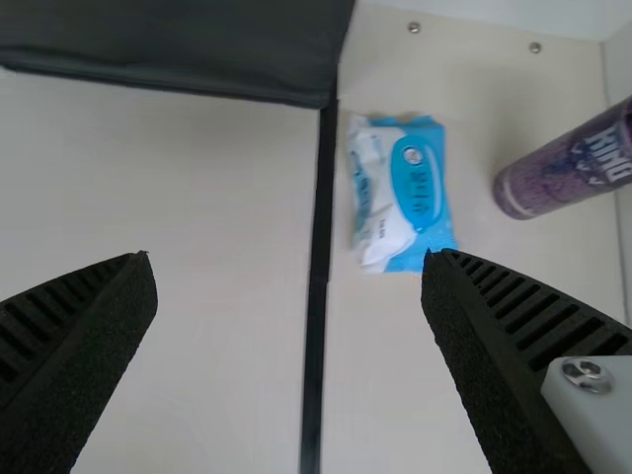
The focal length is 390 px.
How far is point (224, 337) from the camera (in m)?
0.32
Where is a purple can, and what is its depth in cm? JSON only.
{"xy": [563, 164], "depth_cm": 29.3}
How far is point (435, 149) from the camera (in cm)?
32.8
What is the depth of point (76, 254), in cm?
31.9
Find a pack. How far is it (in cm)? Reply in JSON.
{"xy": [399, 193], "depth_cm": 31.0}
